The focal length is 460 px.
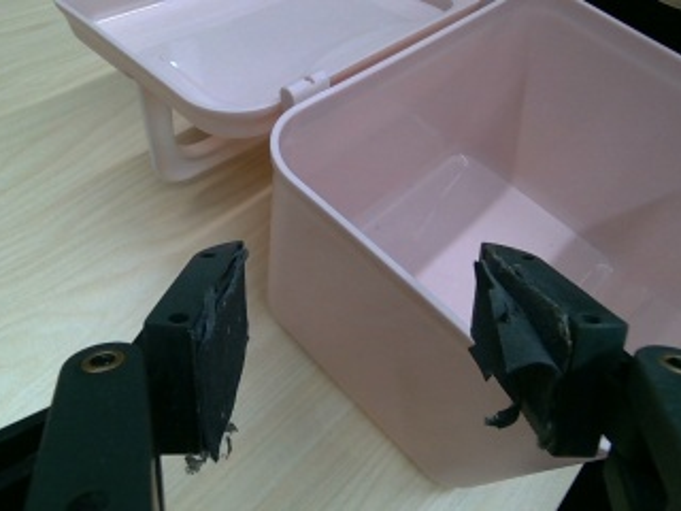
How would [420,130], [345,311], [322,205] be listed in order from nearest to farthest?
[322,205]
[345,311]
[420,130]

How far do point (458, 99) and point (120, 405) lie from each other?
0.277m

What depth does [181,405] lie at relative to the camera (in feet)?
0.240

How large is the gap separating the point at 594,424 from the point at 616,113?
255 millimetres

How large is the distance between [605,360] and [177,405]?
0.068 meters

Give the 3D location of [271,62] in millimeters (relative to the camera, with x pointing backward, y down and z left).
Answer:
(-245, -103, 37)

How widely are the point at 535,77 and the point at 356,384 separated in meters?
0.219

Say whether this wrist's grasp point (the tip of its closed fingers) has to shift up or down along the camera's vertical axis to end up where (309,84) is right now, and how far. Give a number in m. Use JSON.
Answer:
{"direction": "up", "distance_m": 0.074}

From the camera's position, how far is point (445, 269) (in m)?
0.300

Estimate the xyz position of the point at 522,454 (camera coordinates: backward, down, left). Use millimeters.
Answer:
(-156, 67, -61)

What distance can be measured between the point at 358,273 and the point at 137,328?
14.7 centimetres

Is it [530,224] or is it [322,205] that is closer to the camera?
[322,205]

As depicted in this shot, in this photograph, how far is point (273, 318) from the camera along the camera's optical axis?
26.1 centimetres

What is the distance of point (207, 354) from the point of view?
0.076 metres

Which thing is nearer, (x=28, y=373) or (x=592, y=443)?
(x=592, y=443)

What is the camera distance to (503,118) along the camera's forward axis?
1.053ft

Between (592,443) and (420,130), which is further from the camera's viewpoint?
(420,130)

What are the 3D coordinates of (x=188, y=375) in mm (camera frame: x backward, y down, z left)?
(-72, 19, 24)

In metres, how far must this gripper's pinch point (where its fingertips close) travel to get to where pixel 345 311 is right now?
0.073

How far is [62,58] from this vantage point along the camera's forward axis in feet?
1.127

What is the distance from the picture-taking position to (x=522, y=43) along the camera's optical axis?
0.921 ft

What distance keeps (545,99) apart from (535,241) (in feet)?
0.309

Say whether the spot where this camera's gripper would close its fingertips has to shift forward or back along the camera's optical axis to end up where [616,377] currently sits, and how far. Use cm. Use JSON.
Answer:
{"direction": "back", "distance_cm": 4.2}

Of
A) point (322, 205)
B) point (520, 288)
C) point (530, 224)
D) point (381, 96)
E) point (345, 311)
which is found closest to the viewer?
point (520, 288)

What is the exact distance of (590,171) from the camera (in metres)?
0.302

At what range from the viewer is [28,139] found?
0.977 ft

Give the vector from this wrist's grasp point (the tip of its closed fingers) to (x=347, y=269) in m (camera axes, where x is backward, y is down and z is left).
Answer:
(-0.049, -0.003, 0.003)
